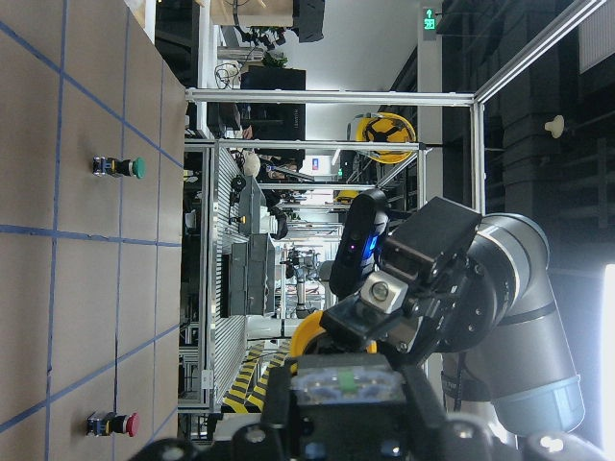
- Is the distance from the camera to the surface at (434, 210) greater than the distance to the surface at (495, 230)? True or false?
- false
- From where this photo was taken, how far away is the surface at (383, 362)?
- around 15.5 centimetres
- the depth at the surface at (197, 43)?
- around 193.7 centimetres
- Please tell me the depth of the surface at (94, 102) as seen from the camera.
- around 77.0 centimetres
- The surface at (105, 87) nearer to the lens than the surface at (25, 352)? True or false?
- false
